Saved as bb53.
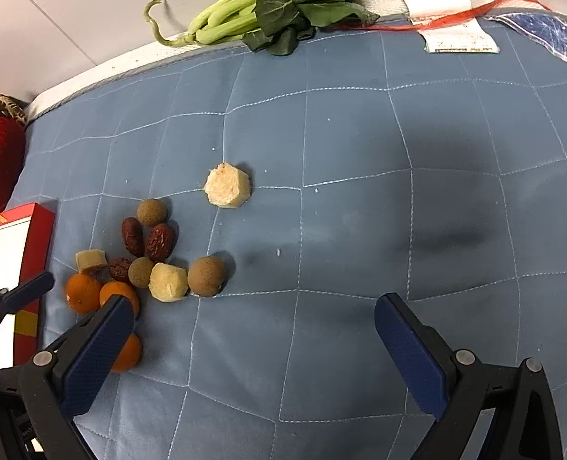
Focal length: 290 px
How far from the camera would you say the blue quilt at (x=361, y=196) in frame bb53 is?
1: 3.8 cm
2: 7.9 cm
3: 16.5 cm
3
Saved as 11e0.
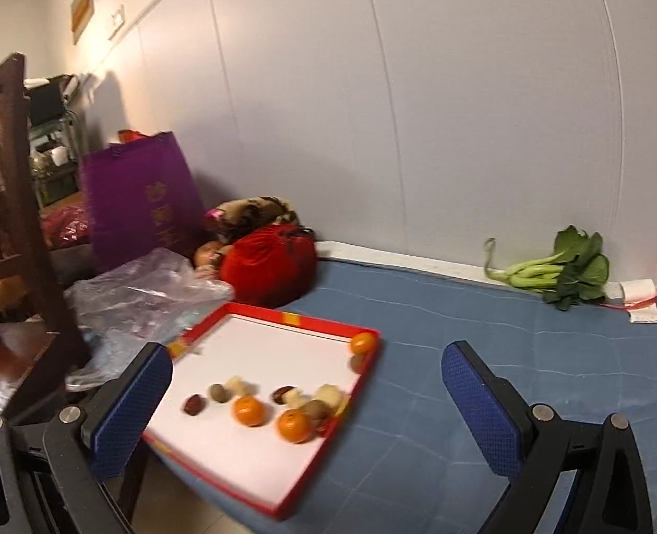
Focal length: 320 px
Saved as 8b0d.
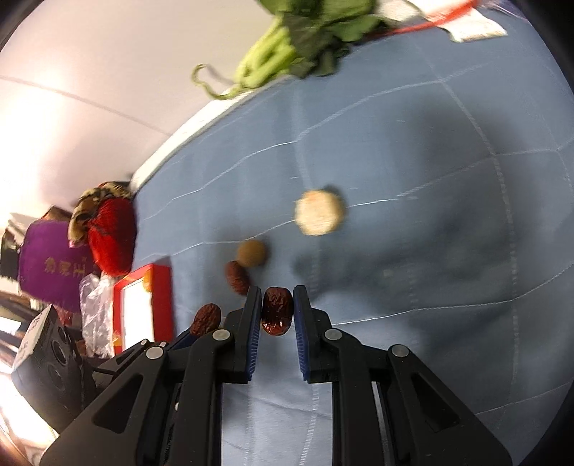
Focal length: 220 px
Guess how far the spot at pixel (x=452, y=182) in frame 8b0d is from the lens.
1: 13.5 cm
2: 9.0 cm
2
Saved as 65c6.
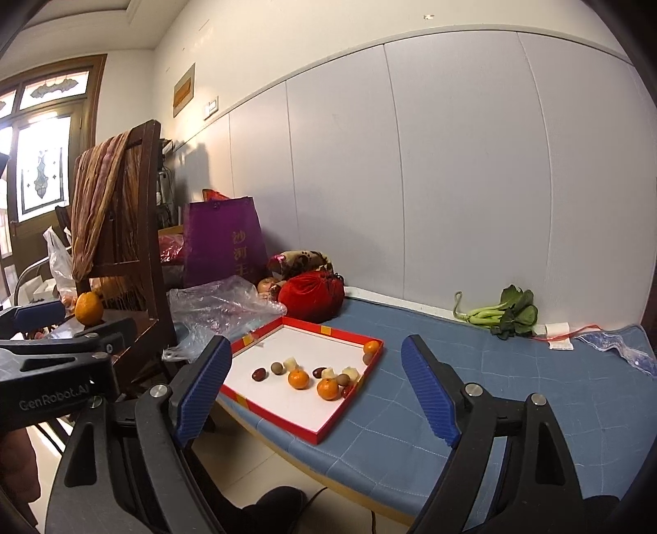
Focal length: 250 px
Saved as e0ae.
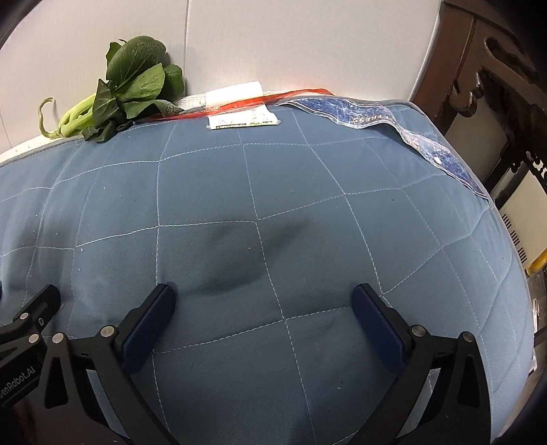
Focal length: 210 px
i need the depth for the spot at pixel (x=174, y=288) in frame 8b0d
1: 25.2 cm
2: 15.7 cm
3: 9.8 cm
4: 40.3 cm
1
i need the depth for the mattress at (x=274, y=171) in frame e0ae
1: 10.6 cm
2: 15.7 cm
2
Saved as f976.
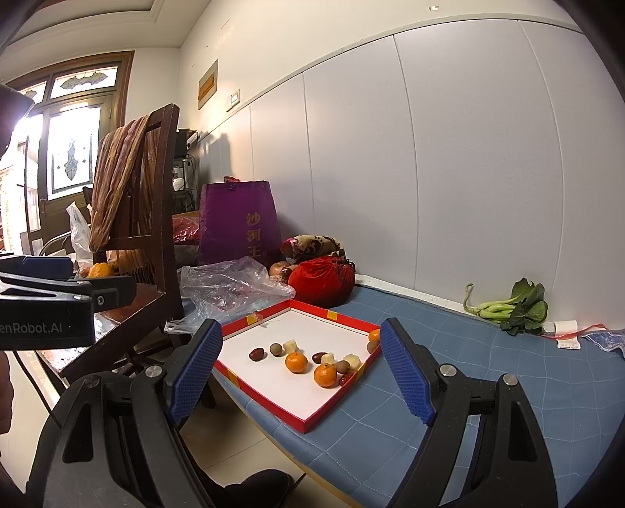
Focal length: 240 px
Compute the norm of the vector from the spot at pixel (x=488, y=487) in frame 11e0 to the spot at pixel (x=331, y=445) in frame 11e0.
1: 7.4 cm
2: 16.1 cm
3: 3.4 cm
2
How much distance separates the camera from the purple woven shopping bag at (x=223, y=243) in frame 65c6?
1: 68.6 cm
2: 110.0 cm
1
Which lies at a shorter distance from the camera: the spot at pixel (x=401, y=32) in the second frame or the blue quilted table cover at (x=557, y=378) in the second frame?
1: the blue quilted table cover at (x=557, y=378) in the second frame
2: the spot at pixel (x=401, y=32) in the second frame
1
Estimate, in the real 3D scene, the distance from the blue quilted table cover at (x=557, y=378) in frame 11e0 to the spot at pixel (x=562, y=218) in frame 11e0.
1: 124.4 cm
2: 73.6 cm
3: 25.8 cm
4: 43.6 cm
3
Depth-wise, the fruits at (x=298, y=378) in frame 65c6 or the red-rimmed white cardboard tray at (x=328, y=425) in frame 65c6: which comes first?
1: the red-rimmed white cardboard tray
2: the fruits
1
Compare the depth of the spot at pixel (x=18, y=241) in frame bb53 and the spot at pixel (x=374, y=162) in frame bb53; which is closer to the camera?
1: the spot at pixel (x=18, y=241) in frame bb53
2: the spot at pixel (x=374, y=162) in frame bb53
2
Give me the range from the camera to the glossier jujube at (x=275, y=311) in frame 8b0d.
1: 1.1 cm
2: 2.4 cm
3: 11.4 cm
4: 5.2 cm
3
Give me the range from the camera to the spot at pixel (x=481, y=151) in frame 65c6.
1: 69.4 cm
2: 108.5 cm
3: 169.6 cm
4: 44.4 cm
4
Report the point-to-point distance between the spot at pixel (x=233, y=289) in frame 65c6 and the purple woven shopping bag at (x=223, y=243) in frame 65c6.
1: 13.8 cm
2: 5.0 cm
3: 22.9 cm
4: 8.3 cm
1
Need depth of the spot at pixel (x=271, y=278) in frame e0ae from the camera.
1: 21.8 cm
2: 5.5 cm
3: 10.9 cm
3
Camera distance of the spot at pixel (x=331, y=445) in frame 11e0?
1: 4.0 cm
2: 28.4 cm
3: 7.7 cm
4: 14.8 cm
2
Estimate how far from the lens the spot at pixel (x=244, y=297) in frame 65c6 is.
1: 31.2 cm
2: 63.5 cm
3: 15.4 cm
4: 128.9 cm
2
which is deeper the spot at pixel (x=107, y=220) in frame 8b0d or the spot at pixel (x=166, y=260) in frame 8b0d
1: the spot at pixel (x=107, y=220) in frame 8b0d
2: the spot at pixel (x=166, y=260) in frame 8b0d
1
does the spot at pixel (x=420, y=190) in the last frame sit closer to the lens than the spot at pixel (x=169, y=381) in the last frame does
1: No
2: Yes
1
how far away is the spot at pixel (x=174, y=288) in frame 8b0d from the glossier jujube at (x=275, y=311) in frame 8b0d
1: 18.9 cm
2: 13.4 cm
1
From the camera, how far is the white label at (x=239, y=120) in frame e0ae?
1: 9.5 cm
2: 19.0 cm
2
